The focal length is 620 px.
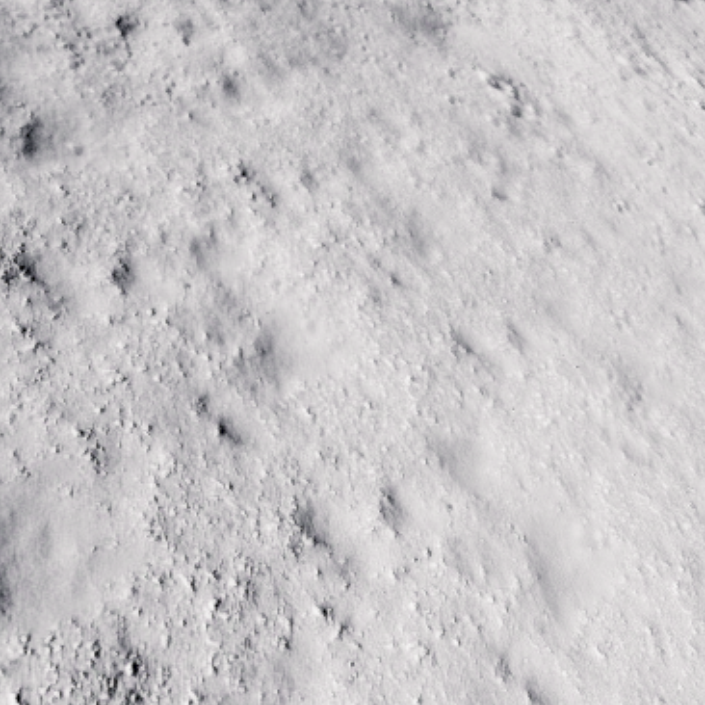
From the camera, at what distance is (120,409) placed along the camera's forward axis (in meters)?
6.04

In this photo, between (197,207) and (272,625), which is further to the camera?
(197,207)

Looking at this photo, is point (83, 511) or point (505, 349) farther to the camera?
point (505, 349)

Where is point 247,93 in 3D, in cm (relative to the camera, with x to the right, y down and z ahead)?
(-191, -454, 1118)

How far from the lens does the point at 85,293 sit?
6711 mm

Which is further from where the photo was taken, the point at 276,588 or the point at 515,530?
the point at 515,530

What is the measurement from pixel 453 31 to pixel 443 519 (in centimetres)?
1496

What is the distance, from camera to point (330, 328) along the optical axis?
8.35 metres

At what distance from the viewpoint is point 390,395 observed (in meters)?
8.04

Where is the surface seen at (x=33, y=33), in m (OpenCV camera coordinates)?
(-4.79, -4.73, 9.15)

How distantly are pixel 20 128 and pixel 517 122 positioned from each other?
37.1ft

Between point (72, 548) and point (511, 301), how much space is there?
7.85 metres

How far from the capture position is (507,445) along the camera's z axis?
8.38 metres

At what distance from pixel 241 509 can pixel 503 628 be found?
309 centimetres

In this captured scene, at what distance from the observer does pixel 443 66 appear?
622 inches

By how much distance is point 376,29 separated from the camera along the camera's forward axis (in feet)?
51.1

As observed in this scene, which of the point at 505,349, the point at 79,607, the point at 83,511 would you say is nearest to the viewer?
the point at 79,607

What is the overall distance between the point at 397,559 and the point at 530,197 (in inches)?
354

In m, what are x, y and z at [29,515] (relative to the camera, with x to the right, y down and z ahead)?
(-2.78, 1.41, 4.94)

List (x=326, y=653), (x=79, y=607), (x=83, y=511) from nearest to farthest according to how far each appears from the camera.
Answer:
(x=79, y=607) → (x=83, y=511) → (x=326, y=653)

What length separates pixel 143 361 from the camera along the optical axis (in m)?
6.56

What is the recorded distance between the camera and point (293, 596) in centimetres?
577

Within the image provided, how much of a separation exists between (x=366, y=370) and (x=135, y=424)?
3.21 m
